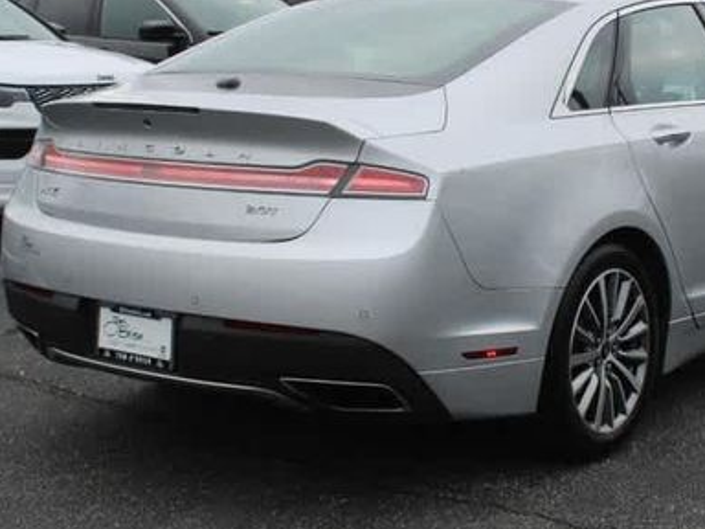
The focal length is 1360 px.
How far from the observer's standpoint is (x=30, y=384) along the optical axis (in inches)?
209

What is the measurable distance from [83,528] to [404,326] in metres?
1.07

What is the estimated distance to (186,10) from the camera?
10828mm

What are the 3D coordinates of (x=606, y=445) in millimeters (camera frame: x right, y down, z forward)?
(812, 578, 4343)

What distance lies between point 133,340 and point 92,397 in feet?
3.99

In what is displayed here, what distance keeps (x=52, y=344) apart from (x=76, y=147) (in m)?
0.61

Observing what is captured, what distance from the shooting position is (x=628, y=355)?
4.45m

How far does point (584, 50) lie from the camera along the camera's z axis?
14.6 feet

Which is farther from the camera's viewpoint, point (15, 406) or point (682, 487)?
point (15, 406)

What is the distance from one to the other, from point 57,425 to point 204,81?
1.36 metres

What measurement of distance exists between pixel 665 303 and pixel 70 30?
26.1 ft

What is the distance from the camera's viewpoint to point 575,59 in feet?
14.4

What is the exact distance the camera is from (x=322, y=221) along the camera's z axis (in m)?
3.71

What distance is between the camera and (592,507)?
13.0 ft

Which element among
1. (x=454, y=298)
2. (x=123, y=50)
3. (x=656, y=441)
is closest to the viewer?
(x=454, y=298)

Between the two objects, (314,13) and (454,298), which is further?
(314,13)

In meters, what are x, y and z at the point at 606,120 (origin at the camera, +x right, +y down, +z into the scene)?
(0.83, -0.47, 4.41)

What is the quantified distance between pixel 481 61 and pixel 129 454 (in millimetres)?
1702

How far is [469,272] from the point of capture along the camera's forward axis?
3.79m

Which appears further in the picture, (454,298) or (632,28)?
(632,28)

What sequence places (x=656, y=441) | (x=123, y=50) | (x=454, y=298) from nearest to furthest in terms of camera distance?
1. (x=454, y=298)
2. (x=656, y=441)
3. (x=123, y=50)

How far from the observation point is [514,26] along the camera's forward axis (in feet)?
14.6

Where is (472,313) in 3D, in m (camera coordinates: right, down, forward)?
(0.34, 0.14, 3.82)
